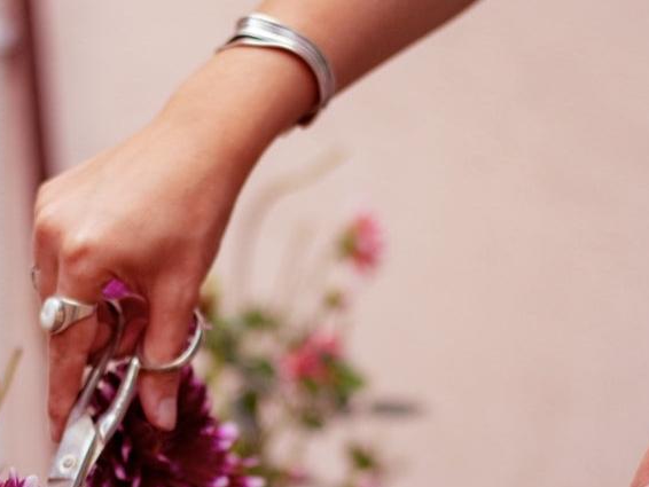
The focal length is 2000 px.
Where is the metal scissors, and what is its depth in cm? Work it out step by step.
Position in the image: (103, 429)
Endpoints: (55, 486), (195, 309)
Size in pixels = sqrt((195 - 55)^2 + (486 - 309)^2) = 226 px
True size ≈ 9.9 cm
Depth = focal length * true size / size in pixels = 2000 * 9.9 / 226 = 87.6 cm
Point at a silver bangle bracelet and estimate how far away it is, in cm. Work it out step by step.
Position in the image: (289, 44)
Endpoints: (242, 16), (335, 92)
Size in pixels = sqrt((335 - 242)^2 + (92 - 16)^2) = 120 px
True size ≈ 5.6 cm
Depth = focal length * true size / size in pixels = 2000 * 5.6 / 120 = 93.3 cm
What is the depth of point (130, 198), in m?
0.878
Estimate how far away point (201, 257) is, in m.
0.904
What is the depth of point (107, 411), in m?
0.894
